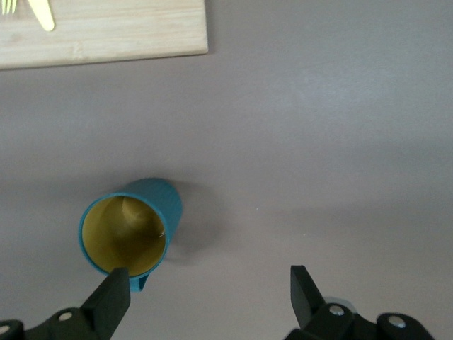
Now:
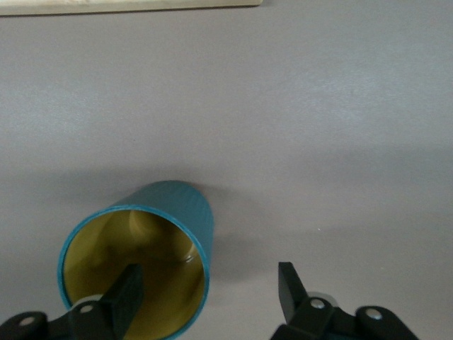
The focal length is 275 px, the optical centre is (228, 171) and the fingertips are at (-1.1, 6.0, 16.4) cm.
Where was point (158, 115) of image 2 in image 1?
[140, 132]
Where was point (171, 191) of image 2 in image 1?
[151, 185]
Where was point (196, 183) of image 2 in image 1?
[169, 179]
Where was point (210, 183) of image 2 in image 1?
[179, 179]
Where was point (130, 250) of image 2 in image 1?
[123, 226]
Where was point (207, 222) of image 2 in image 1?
[176, 208]
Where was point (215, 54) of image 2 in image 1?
[178, 88]
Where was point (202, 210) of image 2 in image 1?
[173, 200]
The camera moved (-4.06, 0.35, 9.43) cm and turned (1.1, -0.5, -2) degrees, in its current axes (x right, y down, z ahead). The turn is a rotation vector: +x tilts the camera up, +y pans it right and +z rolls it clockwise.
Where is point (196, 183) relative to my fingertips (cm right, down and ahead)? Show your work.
Match in image 1: (169, 179)
Lens distortion: small
Corrected for the turn = (169, 179) rotated by (-1.1, 0.5, 2) degrees = (171, 182)
Parallax in x = 171 − 196 = -25 px
Pixels from centre = 171 − 228 = -57 px
Depth = (focal length × move right − pixels from centre × move ahead) / parallax = (275 × (-4.06) − (-57) × 9.43) / (-25) = (-1116.5 − (-537.51)) / (-25) = -578.99 / (-25) = 23.2 cm
Right of the camera = (x − centre x) × depth / focal length = (196 − 228) × 23.2 / 275 = -2.7 cm
Down from the camera = (y − centre y) × depth / focal length = (183 − 171) × 23.2 / 275 = 1.0 cm
Offset = (right, down, depth) − fingertips = (-2.7, 1.0, 23.2) − (-1.1, 6.0, 16.4) = (-1.6, -5.0, 6.8) cm
Between the fingers? no
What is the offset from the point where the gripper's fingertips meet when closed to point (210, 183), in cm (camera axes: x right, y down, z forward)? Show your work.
Match in image 1: (179, 179)
Lens distortion: small
Corrected for the turn = (179, 179) rotated by (-1.1, 0.5, 2) degrees = (181, 183)
Parallax in x = 181 − 210 = -29 px
Pixels from centre = 181 − 228 = -47 px
Depth = (focal length × move right − pixels from centre × move ahead) / parallax = (275 × (-4.06) − (-47) × 9.43) / (-29) = (-1116.5 − (-443.21)) / (-29) = -673.29 / (-29) = 23.2 cm
Right of the camera = (x − centre x) × depth / focal length = (210 − 228) × 23.2 / 275 = -1.5 cm
Down from the camera = (y − centre y) × depth / focal length = (183 − 171) × 23.2 / 275 = 1.0 cm
Offset = (right, down, depth) − fingertips = (-1.5, 1.0, 23.2) − (-1.1, 6.0, 16.4) = (-0.4, -5.0, 6.8) cm
Between the fingers? no
